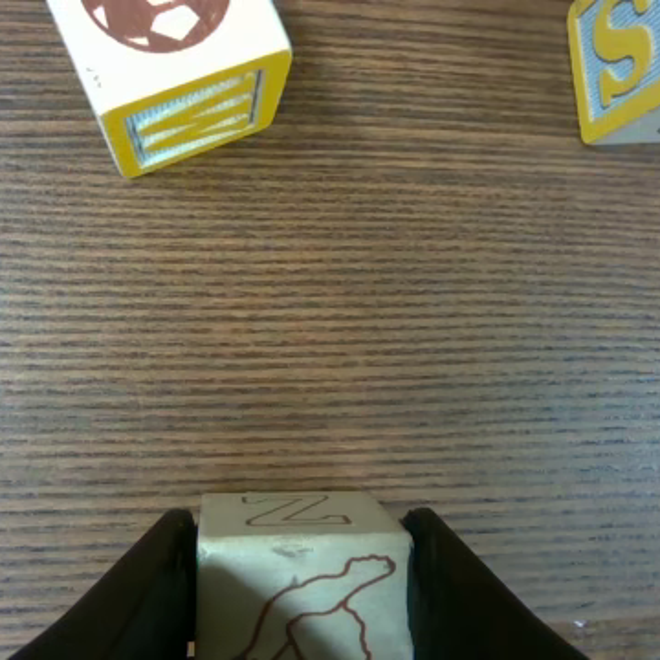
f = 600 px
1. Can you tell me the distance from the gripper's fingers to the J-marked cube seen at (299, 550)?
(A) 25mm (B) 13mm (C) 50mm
(B)
